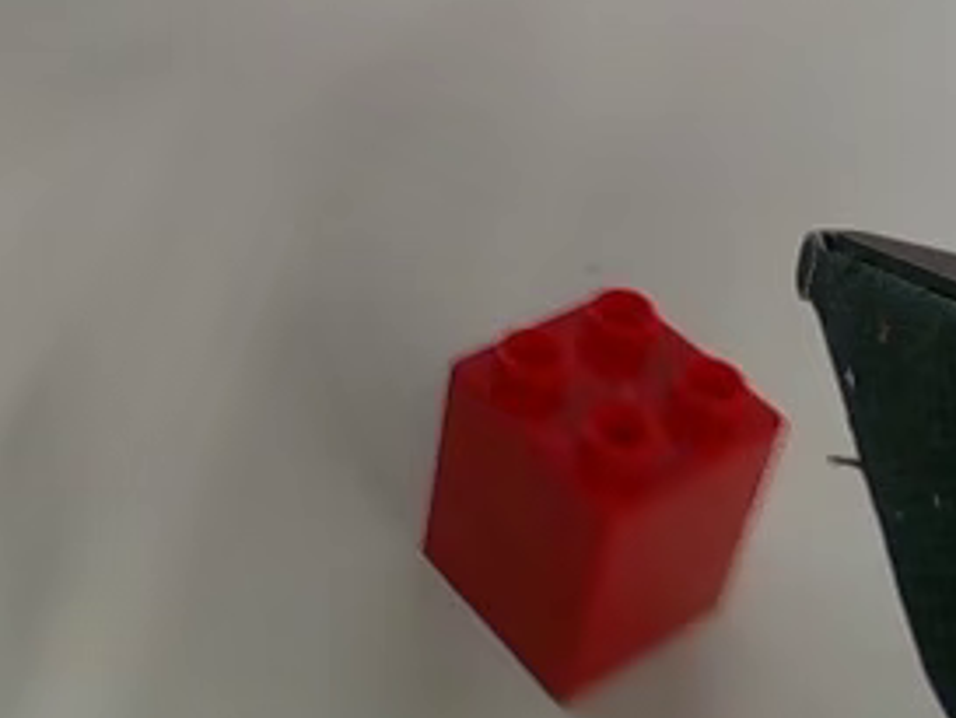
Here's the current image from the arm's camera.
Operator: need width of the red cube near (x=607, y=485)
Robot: About 4.6cm
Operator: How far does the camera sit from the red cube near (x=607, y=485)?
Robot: About 16.1cm
